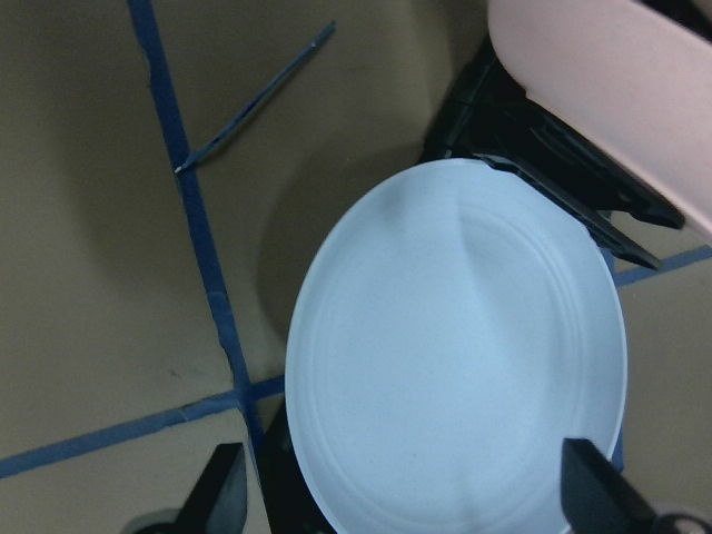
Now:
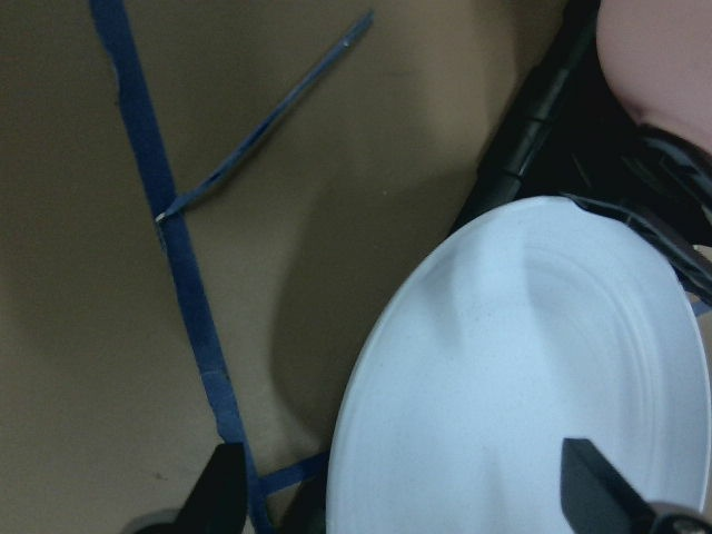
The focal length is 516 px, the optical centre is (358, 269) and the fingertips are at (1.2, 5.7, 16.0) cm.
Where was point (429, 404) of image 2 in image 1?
[372, 317]
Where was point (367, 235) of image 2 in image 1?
[335, 192]
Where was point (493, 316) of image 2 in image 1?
[432, 256]
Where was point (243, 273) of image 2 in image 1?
[239, 216]
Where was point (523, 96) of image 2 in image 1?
[457, 86]
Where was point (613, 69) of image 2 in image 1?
[500, 58]
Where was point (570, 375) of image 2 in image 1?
[500, 311]
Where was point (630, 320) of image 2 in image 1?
[555, 271]
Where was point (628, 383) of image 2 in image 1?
[556, 325]
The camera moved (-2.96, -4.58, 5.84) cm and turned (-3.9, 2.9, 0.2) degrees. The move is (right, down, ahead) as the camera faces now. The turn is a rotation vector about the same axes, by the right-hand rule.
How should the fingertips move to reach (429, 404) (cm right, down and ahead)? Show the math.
In image 1: (372, 317)
Lens distortion: small
Without the rotation = (372, 317) rotated by (3.9, -2.9, -0.2) degrees = (346, 282)
Parallax in y = 282 - 404 = -122 px
Pixels from centre = 282 - 269 = 13 px
Depth = (focal length · move down - pixels from centre · move ahead) / parallax = (516 · (-4.58) - 13 · 5.84) / (-122) = (-2363.28 - 75.92) / (-122) = -2439.2 / (-122) = 20.0 cm
Right of the camera = (x - centre x) · depth / focal length = (429 - 358) · 20.0 / 516 = 2.8 cm
Down from the camera = (y - centre y) · depth / focal length = (404 - 269) · 20.0 / 516 = 5.2 cm
From the fingertips = (right, down, depth) - fingertips = (2.8, 5.2, 20.0) - (1.2, 5.7, 16.0) = (1.6, -0.5, 4.0) cm
Between the fingers? no
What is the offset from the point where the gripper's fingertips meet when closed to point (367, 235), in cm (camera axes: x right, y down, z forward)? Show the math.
In image 1: (335, 192)
Lens distortion: small
Without the rotation = (335, 192) rotated by (3.9, -2.9, -0.2) degrees = (308, 155)
Parallax in y = 155 - 235 = -80 px
Pixels from centre = 155 - 269 = -114 px
Depth = (focal length · move down - pixels from centre · move ahead) / parallax = (516 · (-4.58) - (-114) · 5.84) / (-80) = (-2363.28 - (-665.76)) / (-80) = -1697.52 / (-80) = 21.2 cm
Right of the camera = (x - centre x) · depth / focal length = (367 - 358) · 21.2 / 516 = 0.4 cm
Down from the camera = (y - centre y) · depth / focal length = (235 - 269) · 21.2 / 516 = -1.4 cm
From the fingertips = (right, down, depth) - fingertips = (0.4, -1.4, 21.2) - (1.2, 5.7, 16.0) = (-0.8, -7.1, 5.2) cm
Between the fingers? no
